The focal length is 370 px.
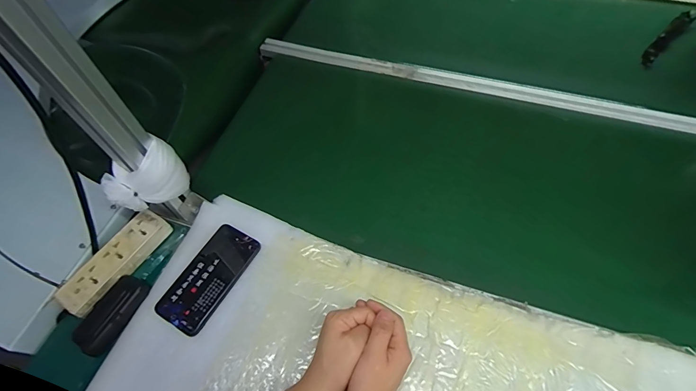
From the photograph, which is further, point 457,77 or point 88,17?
point 88,17

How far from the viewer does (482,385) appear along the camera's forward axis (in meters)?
0.456

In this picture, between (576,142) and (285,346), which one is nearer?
(285,346)

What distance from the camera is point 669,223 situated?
624 mm

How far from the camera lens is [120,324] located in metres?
0.512

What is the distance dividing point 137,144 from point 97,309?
0.830ft

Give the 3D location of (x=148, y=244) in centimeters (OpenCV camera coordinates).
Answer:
(-31.0, 7.7, 56.9)

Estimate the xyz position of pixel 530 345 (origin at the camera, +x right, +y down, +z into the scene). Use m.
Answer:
(0.238, 0.195, 0.477)

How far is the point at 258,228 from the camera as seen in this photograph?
1.906 feet

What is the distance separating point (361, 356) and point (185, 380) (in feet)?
0.818

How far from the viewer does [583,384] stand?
17.72 inches

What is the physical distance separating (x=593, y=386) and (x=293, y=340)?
0.379 meters

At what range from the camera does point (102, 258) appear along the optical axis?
0.552 m

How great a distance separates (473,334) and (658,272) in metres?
0.386

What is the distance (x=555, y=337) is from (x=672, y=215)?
0.352 meters

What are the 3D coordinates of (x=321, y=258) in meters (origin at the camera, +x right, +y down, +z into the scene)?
(-0.040, 0.094, 0.551)

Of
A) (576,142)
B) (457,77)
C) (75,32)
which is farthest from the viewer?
(75,32)

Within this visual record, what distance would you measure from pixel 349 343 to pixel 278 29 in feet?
2.594

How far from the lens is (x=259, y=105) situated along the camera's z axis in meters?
0.698

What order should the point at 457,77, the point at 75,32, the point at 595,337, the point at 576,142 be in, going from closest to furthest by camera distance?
the point at 595,337
the point at 576,142
the point at 457,77
the point at 75,32

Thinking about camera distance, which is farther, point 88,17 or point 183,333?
point 88,17

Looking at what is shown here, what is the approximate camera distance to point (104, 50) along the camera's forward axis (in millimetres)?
854

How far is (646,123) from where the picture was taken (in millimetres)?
662
